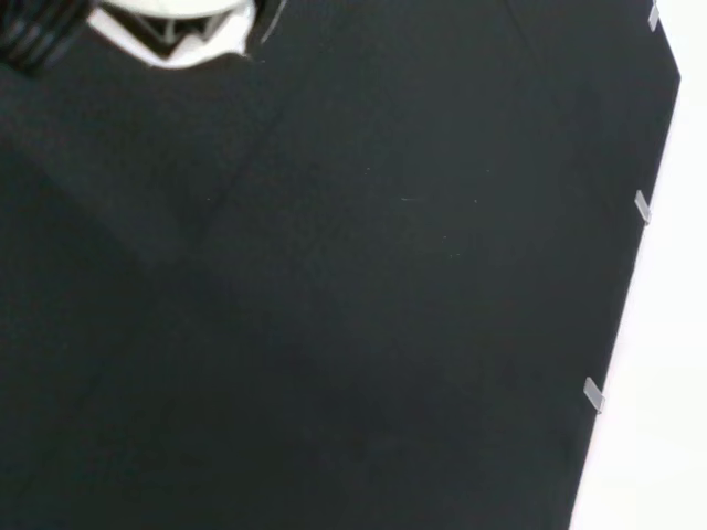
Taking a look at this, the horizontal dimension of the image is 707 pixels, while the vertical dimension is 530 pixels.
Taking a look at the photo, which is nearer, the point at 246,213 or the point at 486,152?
the point at 246,213

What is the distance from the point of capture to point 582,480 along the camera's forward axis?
0.690m

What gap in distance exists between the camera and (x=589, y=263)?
73.0cm

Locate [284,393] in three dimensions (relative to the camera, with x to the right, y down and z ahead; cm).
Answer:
(-4.3, 7.7, 40.5)

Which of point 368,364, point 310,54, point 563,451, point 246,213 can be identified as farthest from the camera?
point 563,451

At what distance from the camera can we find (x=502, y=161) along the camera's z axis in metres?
0.604

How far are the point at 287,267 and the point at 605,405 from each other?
0.468m

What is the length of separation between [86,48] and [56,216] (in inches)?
3.25

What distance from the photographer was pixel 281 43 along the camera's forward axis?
0.414m

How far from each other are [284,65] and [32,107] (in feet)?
0.521

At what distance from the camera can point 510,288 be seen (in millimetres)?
607

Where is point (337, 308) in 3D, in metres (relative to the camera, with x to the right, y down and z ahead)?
(-0.013, 0.028, 0.441)

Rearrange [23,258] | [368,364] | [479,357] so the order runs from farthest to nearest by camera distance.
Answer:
[479,357] > [368,364] > [23,258]

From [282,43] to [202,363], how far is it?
19.9 cm

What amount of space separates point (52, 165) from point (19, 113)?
2.6cm

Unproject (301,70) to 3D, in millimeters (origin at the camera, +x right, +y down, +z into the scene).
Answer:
(-35, -123, 425)

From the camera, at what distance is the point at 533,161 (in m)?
0.646

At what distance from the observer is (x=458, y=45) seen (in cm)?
55.8

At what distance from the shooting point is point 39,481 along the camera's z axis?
0.299 meters

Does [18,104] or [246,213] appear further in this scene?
[246,213]

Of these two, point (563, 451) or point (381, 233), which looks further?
point (563, 451)

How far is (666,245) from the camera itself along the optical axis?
813 mm

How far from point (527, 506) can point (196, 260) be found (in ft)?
1.344
